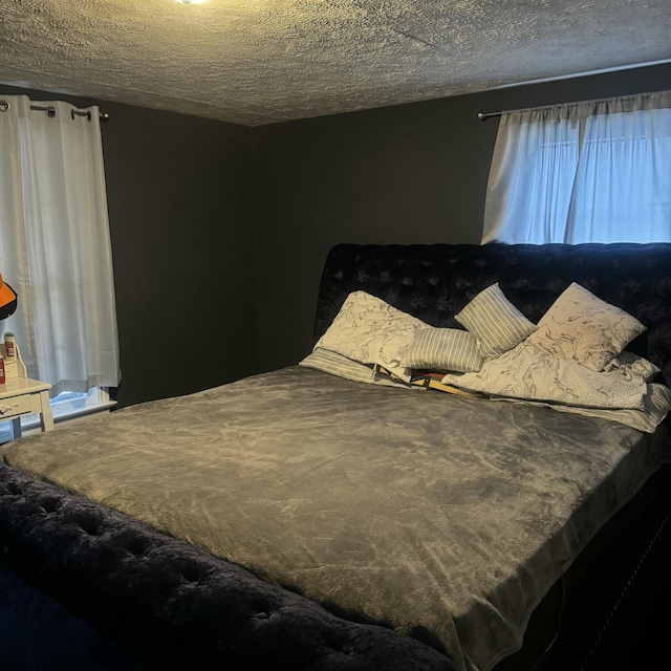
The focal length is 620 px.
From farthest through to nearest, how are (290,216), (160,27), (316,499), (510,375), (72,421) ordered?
(290,216) > (72,421) > (510,375) > (160,27) > (316,499)

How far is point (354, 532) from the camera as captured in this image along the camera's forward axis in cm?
167

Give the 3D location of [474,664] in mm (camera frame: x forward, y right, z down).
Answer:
(1360, 304, 719)

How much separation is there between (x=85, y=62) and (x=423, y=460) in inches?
91.5

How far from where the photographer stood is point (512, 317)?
3.14 m

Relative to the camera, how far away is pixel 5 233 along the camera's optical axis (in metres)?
3.37

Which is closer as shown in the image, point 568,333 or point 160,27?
point 160,27

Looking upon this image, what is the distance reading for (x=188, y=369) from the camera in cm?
445

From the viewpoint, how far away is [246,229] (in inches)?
189

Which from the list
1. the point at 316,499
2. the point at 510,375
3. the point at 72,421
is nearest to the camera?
the point at 316,499

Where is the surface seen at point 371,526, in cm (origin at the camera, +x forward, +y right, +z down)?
(169, 10, 52)

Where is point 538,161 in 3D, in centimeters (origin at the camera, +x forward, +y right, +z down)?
(344, 112, -96)

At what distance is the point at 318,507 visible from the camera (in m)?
1.80

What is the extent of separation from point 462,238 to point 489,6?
1.77 metres

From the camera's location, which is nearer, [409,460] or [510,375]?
[409,460]

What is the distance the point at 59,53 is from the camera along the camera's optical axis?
2697 mm

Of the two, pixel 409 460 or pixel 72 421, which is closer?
pixel 409 460

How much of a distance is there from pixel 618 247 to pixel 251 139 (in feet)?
9.22

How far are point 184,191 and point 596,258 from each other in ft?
8.84

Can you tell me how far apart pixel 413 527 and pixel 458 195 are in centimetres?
259

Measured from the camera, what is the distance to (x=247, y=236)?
189 inches

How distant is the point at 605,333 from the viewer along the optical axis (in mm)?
2848

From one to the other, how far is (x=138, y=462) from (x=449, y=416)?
1.28 m
